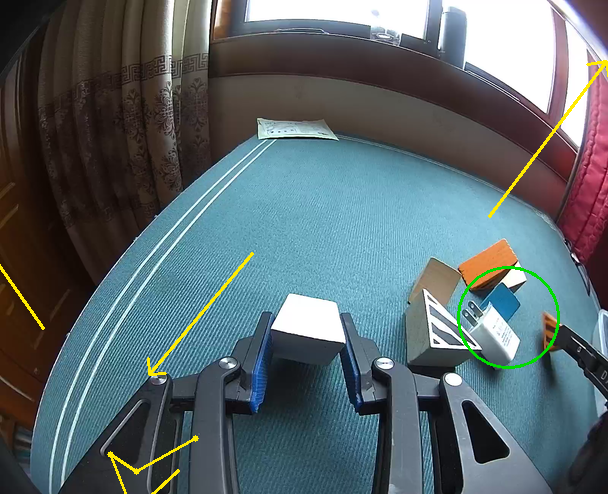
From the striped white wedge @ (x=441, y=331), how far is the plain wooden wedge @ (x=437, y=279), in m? 0.053 m
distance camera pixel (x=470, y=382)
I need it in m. 0.114 m
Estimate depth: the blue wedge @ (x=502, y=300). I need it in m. 0.142 m
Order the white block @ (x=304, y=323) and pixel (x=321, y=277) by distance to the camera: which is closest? the white block @ (x=304, y=323)
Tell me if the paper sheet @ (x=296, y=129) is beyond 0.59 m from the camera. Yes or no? no
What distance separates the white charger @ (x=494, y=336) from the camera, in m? 0.117 m
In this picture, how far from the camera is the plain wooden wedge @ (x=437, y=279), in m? 0.153 m
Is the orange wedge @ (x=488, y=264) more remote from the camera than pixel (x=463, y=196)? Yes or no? no
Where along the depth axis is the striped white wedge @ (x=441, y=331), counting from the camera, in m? 0.112 m
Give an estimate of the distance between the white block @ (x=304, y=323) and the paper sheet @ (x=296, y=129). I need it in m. 0.401 m
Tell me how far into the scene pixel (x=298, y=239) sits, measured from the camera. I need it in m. 0.196 m
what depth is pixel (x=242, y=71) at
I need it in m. 0.420 m
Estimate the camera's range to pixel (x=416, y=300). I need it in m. 0.138 m
